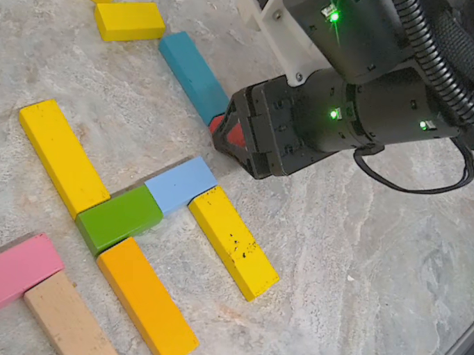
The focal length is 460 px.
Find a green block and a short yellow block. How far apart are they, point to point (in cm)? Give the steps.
Green block: at (129, 212), depth ≈ 35.3 cm
Short yellow block: at (240, 253), depth ≈ 37.4 cm
Gap across the image ≈ 9.1 cm
Depth gap = 37.4 - 35.3 = 2.1 cm
Distance = √(gap across the image² + depth gap²) = √(9.1² + 2.1²) = 9.3 cm
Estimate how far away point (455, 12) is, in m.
0.217
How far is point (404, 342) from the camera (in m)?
0.412
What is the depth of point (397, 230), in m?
0.462
